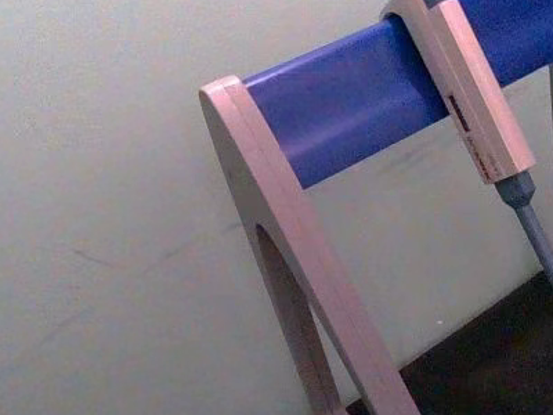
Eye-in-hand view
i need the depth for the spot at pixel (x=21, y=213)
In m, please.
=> Approx. 0.341 m.
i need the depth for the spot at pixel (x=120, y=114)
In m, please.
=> Approx. 0.350 m.
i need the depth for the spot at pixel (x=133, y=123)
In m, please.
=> Approx. 0.353 m.
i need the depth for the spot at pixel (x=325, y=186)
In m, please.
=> Approx. 0.401 m.
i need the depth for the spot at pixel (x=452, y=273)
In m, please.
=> Approx. 0.447 m.
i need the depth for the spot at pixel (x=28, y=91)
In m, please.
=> Approx. 0.329 m.
